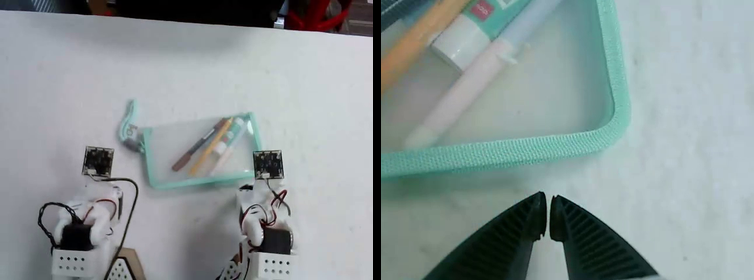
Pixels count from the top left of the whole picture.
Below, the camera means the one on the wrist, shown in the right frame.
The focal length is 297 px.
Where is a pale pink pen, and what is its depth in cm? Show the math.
Location: (461, 91)
Edge pixels: (472, 62), (491, 81)
Span in the image = √((491 − 472)² + (81 − 62)²) = 27 px
True span ≈ 1.4 cm
Depth = focal length × true span / span in the image = 297 × 1.4 / 27 = 15.4 cm
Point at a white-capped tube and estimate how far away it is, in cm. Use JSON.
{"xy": [461, 46], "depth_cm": 14.8}
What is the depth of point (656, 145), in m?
0.157
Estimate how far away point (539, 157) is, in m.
0.140
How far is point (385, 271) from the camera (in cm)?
14.2
